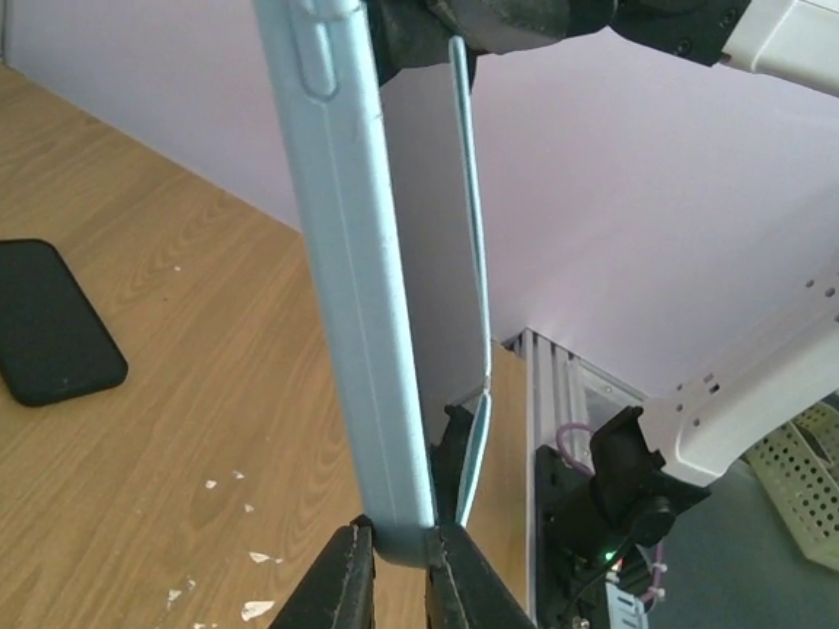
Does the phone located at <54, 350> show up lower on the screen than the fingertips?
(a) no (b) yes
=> (a) no
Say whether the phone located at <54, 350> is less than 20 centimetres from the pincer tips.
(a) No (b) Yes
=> (a) No
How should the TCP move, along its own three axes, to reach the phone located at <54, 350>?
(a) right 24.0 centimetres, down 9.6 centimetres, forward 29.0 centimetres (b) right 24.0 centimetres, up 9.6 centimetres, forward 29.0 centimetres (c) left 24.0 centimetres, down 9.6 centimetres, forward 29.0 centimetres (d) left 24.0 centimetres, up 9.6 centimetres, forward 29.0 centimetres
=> (c) left 24.0 centimetres, down 9.6 centimetres, forward 29.0 centimetres
